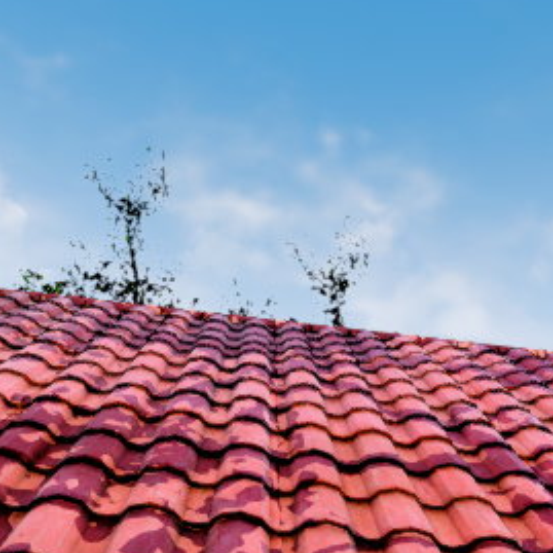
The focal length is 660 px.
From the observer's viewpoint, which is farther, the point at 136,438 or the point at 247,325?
the point at 247,325

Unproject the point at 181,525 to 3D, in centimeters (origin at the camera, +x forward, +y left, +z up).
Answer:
(360, 54, -143)

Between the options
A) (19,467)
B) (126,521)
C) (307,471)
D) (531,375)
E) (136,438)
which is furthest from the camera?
(531,375)

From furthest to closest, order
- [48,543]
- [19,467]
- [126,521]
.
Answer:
[19,467] → [126,521] → [48,543]

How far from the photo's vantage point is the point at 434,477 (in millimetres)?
4489

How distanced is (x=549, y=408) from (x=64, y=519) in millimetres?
4771

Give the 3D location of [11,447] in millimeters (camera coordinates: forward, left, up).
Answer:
(4077, 1670, -1099)

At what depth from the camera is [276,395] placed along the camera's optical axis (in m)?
5.95

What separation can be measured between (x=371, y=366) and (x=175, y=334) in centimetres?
220

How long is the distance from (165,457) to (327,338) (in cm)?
424

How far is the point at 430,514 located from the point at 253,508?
1.20m

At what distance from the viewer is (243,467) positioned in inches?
163

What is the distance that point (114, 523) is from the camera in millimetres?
3546

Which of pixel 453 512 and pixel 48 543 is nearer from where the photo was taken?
pixel 48 543

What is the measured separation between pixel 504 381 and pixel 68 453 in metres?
4.98

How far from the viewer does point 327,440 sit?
4.83 m

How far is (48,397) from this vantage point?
5002 millimetres

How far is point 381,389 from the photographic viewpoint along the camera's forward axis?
6476 mm

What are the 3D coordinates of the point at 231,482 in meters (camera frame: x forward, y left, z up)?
(4.01, 0.29, -1.31)

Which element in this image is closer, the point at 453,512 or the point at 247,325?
the point at 453,512

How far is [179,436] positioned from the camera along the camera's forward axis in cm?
453

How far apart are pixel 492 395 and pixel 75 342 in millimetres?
4280

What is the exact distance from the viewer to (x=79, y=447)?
4.24 m
